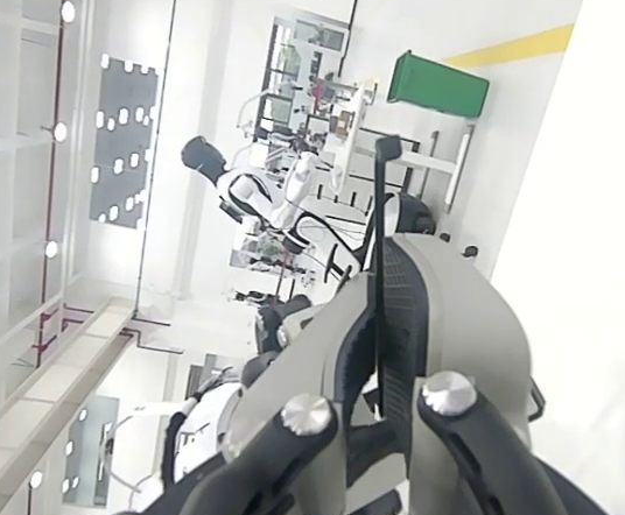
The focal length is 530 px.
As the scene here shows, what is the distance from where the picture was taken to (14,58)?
5.610 m

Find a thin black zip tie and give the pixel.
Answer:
(379, 193)

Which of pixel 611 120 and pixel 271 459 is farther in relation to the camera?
pixel 611 120

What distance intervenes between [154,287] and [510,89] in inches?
222.99

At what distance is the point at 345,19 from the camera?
20.375ft

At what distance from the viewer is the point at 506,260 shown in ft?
1.559

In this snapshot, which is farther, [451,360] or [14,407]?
[14,407]

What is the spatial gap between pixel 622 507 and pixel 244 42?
22.534 ft

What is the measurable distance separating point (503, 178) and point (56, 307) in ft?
20.082

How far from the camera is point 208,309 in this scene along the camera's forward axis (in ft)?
22.846

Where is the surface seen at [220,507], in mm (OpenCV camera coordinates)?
(-12, 35, 74)

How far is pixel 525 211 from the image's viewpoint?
460mm

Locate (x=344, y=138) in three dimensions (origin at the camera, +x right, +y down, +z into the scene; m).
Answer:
(0.203, -0.659, 2.918)

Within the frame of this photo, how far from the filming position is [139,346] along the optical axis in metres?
6.867

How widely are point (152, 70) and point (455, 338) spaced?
7.264m

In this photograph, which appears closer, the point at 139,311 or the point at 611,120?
the point at 611,120

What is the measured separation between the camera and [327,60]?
20.272 ft

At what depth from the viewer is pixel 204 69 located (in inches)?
261.00
